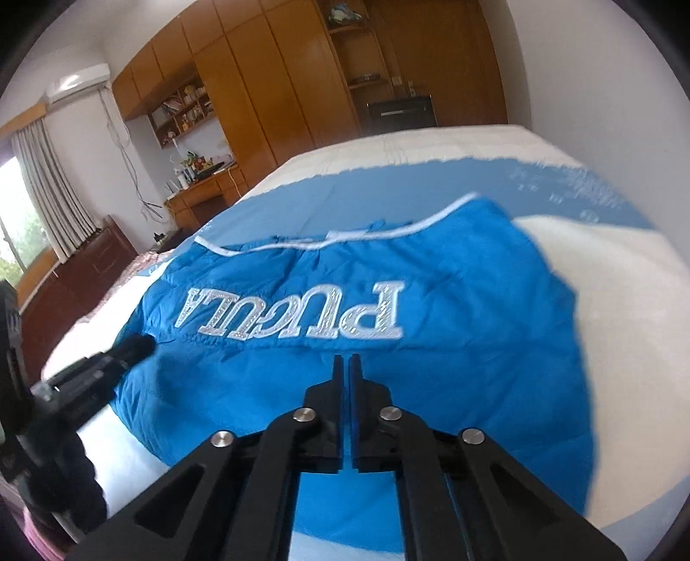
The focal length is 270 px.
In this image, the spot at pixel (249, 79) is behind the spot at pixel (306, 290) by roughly one thousand two hundred thirty-two millimetres.
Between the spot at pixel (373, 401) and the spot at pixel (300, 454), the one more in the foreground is the spot at pixel (300, 454).
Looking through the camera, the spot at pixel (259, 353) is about one hundred eighty-two millimetres away.
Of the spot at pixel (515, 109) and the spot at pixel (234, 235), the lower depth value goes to the spot at pixel (234, 235).
